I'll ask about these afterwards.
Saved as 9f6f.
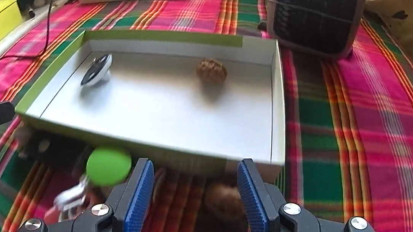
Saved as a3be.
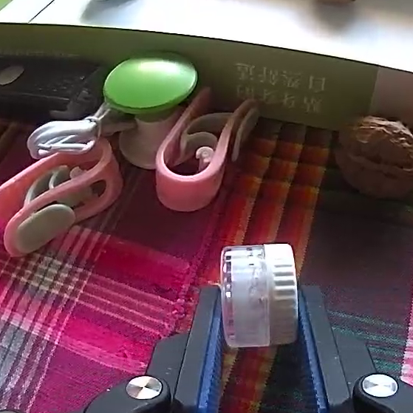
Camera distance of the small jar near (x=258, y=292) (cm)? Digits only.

10.4

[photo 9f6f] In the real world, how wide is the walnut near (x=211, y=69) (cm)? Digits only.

3.0

